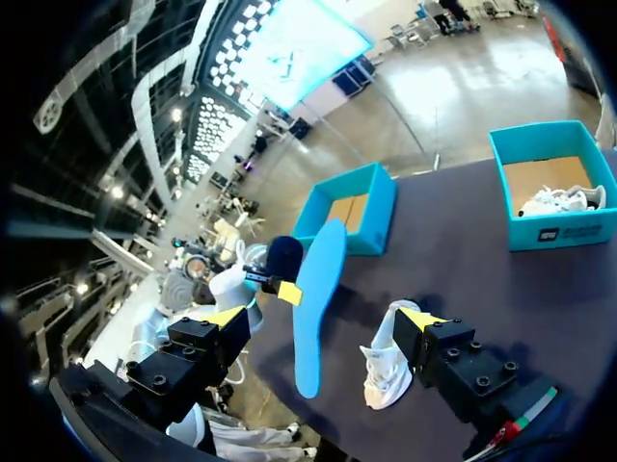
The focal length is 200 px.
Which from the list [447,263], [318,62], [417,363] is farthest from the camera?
[318,62]

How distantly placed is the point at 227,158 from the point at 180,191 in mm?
2054

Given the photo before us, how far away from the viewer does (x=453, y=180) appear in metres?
0.559

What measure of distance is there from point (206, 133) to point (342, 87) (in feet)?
16.106

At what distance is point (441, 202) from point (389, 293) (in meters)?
0.330

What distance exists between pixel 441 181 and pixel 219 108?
777.0 cm

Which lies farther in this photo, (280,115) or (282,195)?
(280,115)

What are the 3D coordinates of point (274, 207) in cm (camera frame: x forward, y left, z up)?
(413.5, 99.7, 61.5)

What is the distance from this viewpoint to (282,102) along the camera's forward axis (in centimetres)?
143.9

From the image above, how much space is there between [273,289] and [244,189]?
7113 mm

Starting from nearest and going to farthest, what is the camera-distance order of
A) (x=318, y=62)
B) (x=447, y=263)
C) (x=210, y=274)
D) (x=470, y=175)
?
(x=447, y=263)
(x=470, y=175)
(x=318, y=62)
(x=210, y=274)

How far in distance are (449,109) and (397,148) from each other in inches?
37.20

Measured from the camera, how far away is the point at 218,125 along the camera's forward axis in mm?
5829

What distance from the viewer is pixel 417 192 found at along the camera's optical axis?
65.7cm

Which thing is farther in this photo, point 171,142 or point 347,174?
point 171,142

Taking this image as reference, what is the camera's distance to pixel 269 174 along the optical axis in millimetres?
5878

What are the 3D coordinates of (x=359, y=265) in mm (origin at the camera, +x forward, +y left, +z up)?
(697, -129, -99)

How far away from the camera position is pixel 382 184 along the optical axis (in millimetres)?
673

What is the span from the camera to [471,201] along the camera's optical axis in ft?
1.576

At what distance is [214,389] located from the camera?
211.7 centimetres

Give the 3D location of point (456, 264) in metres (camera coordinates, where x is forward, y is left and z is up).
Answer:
(0.446, -0.352, -0.072)

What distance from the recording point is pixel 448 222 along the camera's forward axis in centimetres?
51.5

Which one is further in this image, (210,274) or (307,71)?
(210,274)
